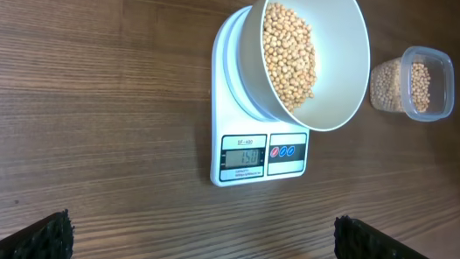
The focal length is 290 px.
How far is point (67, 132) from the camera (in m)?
0.264
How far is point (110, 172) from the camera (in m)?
0.284
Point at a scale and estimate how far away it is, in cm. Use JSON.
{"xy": [245, 157], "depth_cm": 34.4}
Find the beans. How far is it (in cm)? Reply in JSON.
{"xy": [287, 54], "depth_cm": 31.3}
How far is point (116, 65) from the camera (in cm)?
28.6
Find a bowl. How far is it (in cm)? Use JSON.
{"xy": [340, 50], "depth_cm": 34.7}
